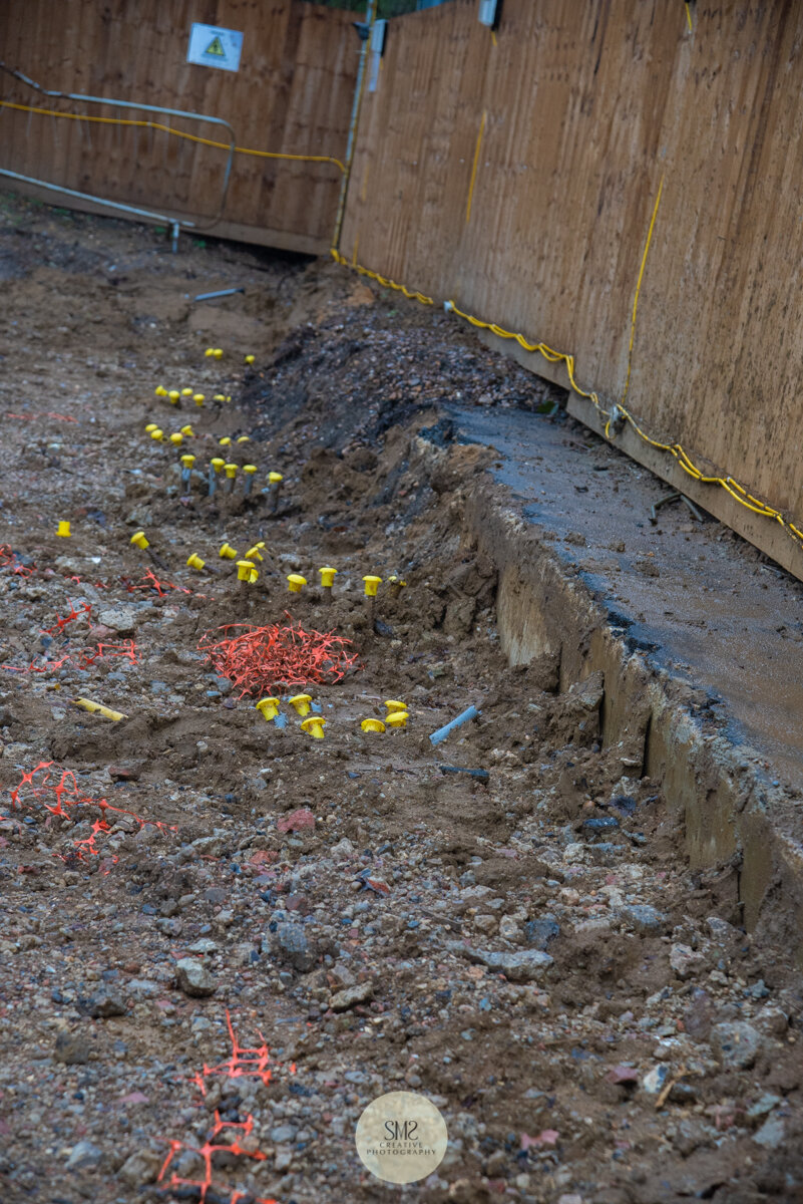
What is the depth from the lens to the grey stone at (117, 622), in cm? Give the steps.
Edges: (98, 622), (136, 622)
Physical span across the line of sight ≈ 17.2 cm
Span in the image = 136 − 98 = 38 px
Focal length ≈ 1020 px
Depth = focal length × physical span ÷ span in the image = 1020 × 17.2 ÷ 38 = 461.7 cm
